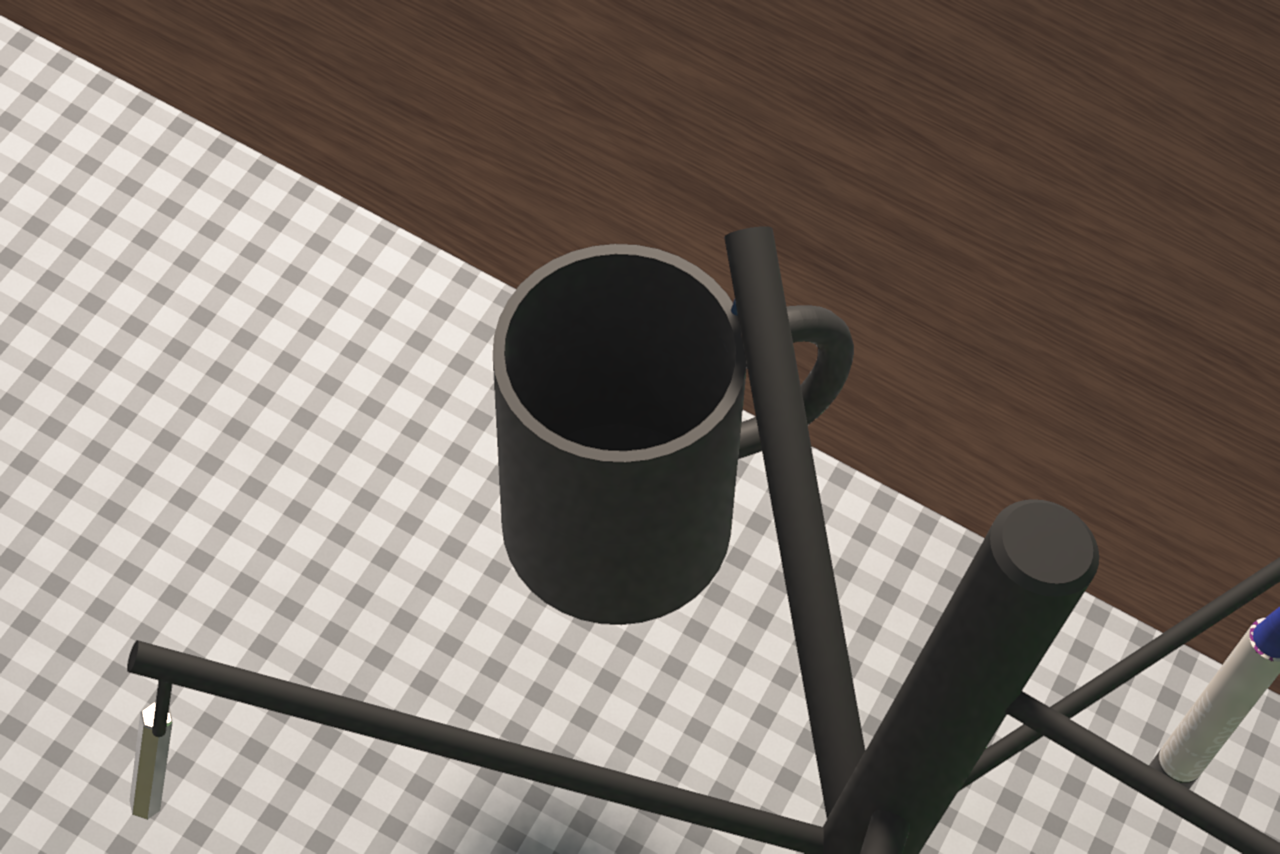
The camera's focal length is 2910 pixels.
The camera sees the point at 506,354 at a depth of 0.76 meters.
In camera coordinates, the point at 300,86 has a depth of 2.15 meters.
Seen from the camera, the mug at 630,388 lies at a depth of 0.83 meters.
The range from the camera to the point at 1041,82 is 2.31 meters.
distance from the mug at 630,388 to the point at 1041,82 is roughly 1.54 meters
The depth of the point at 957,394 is 2.12 meters.
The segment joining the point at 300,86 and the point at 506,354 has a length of 1.43 meters.
